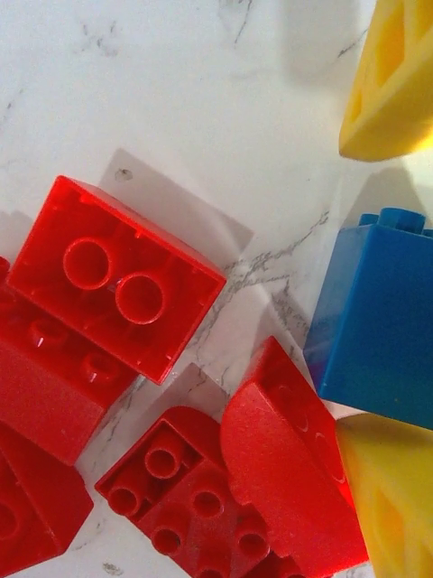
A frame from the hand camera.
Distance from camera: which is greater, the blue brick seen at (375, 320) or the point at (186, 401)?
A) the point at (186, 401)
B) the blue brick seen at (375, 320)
A
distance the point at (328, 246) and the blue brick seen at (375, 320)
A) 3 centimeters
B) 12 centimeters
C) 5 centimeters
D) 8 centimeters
A
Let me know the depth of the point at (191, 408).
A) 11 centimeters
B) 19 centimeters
A
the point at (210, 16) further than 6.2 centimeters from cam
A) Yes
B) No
A
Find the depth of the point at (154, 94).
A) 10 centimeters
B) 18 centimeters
A
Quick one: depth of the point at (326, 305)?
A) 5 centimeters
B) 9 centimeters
B
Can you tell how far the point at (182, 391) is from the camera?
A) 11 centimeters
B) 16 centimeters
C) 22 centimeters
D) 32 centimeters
A
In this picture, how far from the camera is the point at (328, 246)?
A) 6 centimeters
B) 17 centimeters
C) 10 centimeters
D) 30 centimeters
C
